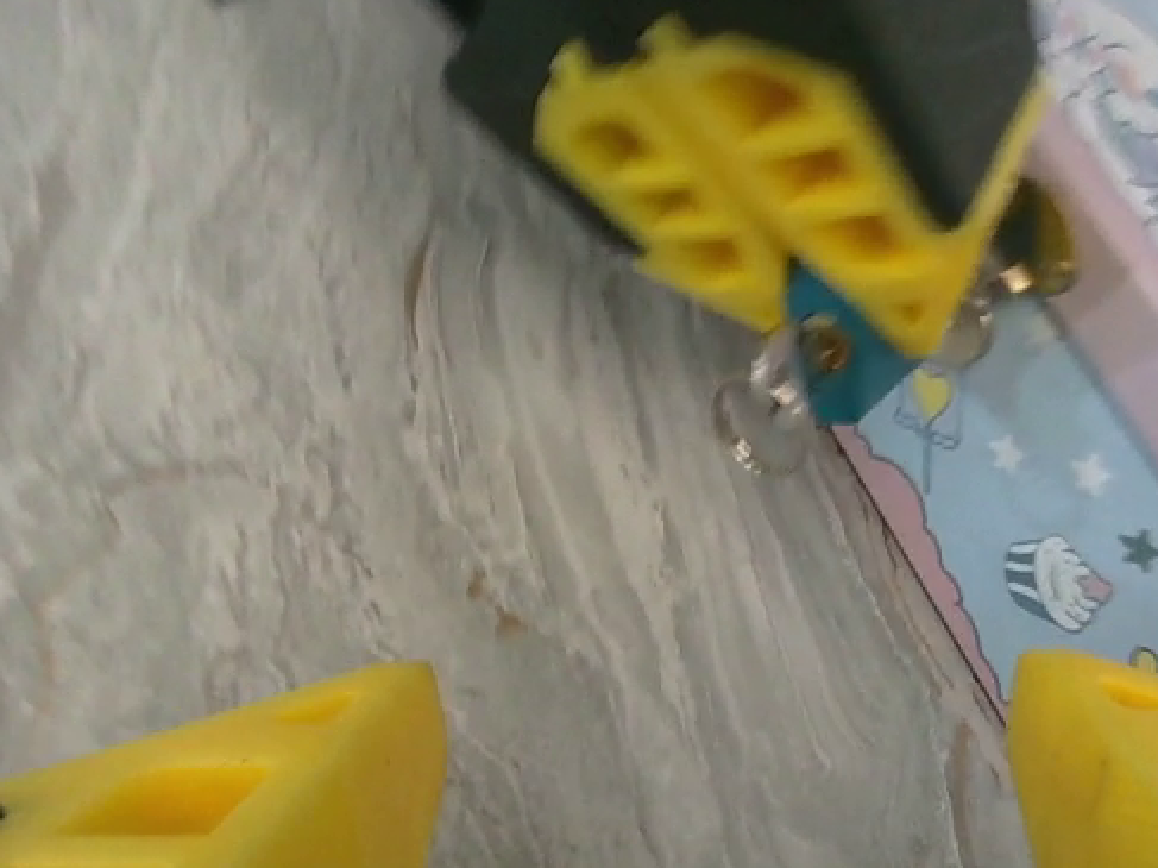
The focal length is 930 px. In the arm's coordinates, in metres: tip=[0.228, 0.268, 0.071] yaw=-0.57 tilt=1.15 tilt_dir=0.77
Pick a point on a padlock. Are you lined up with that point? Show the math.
Padlock: pixel (852, 362)
Where the gripper would land, going straight down: (555, 809)
Gap right in the picture ≈ 0.020 m
Gap up in the picture ≈ 0.050 m
Picture right, in the arm's axes = (cos(yaw), sin(yaw)) = (cos(-0.57), sin(-0.57)) = (0.842, -0.540)
Picture up, in the arm's axes = (-sin(yaw), cos(yaw)) = (0.540, 0.842)
Move = gap right * picture right + gap up * picture up = 0.020 * (0.842, -0.540) + 0.050 * (0.540, 0.842) = (0.044, 0.031) m
New position = tip + move = (0.228, 0.268) + (0.044, 0.031) = (0.272, 0.299) m
Length of the move = sqrt(0.044^2 + 0.031^2) = 0.054 m
Lined up (within 0.02 m)? 0.054 >= 0.02, so no
